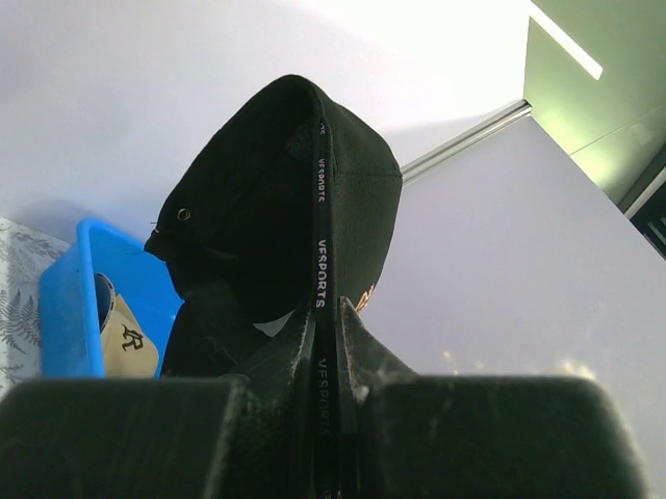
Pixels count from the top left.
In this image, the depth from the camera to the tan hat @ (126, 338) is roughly 62.5 centimetres.
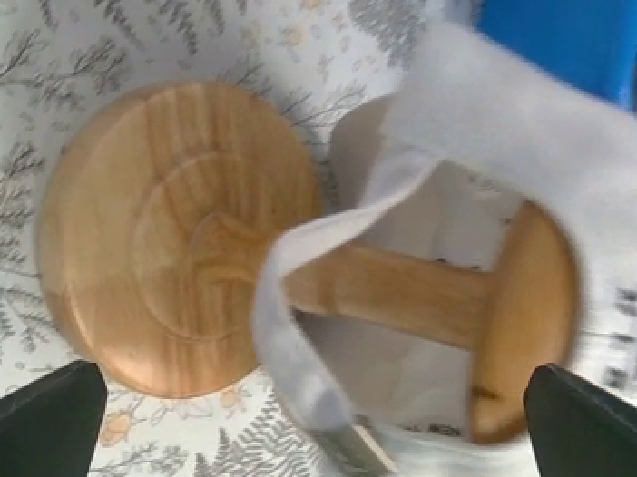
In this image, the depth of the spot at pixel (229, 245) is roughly 31.9 centimetres.
